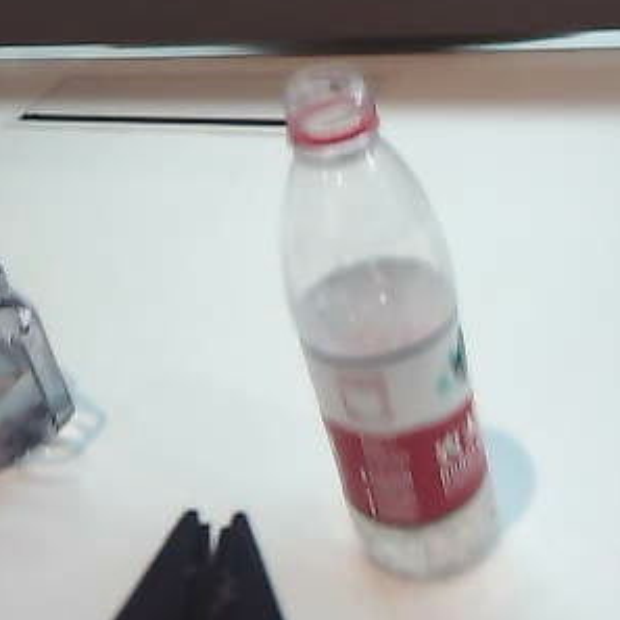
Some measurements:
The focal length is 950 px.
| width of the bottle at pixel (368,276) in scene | 6 centimeters |
